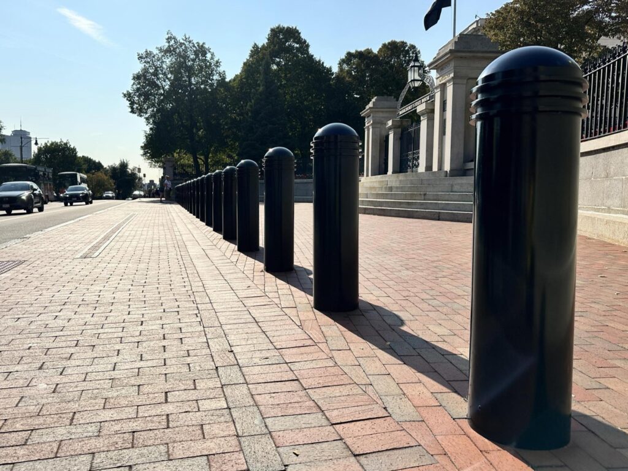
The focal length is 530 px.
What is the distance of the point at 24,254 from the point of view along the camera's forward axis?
29.9 feet

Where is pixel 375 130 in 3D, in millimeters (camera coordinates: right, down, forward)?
(3254, -5609, 28062)

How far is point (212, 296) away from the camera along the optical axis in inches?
211

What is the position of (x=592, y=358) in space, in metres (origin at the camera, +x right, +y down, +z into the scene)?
(1.87, 0.82, 3.52)

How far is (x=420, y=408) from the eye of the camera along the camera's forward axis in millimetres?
2723

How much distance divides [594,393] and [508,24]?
84.5ft

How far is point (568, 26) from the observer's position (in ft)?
78.1

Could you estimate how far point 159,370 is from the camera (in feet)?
10.9

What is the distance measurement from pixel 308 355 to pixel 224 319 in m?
1.18

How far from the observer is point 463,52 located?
1672 cm

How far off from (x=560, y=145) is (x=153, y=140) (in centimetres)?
6053

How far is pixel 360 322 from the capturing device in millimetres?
4371

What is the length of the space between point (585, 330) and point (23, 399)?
3933 mm

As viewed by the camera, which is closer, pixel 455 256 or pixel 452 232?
pixel 455 256

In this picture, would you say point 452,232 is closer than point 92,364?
No

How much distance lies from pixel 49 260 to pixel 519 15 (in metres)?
23.7

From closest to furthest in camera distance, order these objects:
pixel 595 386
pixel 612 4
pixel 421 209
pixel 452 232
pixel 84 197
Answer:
pixel 595 386 < pixel 452 232 < pixel 421 209 < pixel 612 4 < pixel 84 197

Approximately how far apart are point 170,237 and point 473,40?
38.0 feet

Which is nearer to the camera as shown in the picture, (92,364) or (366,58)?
(92,364)

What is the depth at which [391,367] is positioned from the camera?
3.32m

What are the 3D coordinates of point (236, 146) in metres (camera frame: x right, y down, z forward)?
(-9.45, -10.80, 64.12)

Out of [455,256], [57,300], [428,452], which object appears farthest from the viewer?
[455,256]

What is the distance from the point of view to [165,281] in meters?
6.31
